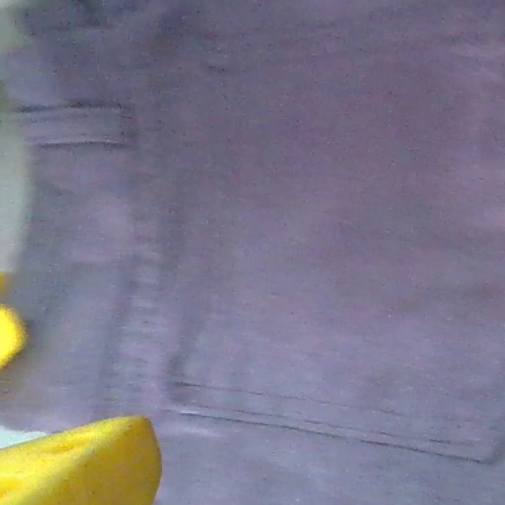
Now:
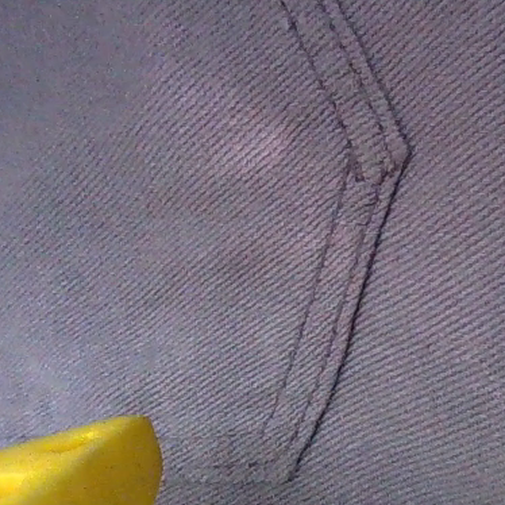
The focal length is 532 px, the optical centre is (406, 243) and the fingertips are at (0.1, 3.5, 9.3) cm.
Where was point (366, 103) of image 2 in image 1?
out of view
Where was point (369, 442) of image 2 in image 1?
out of view
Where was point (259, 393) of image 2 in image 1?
[478, 390]
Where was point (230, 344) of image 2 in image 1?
[463, 349]
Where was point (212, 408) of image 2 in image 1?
[439, 396]
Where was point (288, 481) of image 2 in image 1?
[489, 460]
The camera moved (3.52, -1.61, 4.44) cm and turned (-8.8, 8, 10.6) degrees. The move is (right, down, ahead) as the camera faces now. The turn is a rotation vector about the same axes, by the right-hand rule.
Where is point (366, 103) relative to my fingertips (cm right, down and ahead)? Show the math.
In image 1: out of view, so can't triangulate
Depth by eye ≈ 10.2 cm
Right of the camera = (x − centre x) × depth / focal length = (366 − 406) × 10.2 / 532 = -0.8 cm
Down from the camera = (y − centre y) × depth / focal length = (103 − 243) × 10.2 / 532 = -2.7 cm
From the fingertips = (right, down, depth) − fingertips = (-0.8, -2.7, 10.2) − (0.1, 3.5, 9.3) = (-0.9, -6.2, 0.9) cm
Would the fingertips close on that exact spot? no
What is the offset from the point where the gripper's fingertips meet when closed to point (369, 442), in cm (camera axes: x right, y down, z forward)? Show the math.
In image 1: out of view, so can't triangulate
Depth by eye ≈ 10.9 cm
Right of the camera = (x − centre x) × depth / focal length = (369 − 406) × 10.9 / 532 = -0.8 cm
Down from the camera = (y − centre y) × depth / focal length = (442 − 243) × 10.9 / 532 = 4.1 cm
From the fingertips = (right, down, depth) − fingertips = (-0.8, 4.1, 10.9) − (0.1, 3.5, 9.3) = (-0.9, 0.6, 1.6) cm
Would the fingertips close on that exact spot? maybe
